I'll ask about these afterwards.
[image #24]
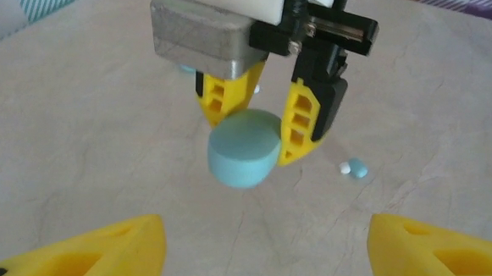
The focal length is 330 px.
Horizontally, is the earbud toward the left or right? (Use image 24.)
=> right
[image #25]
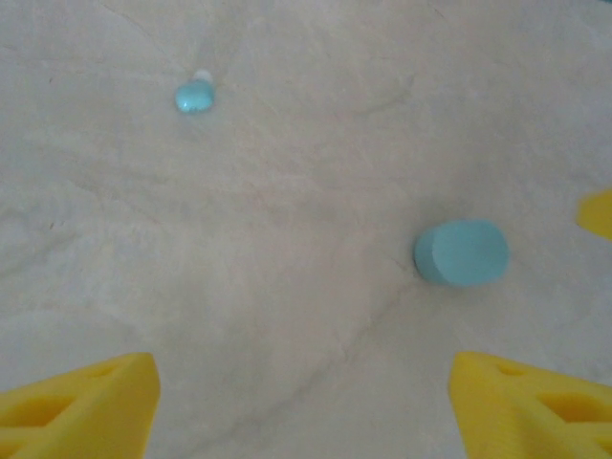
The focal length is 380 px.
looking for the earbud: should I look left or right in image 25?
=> left
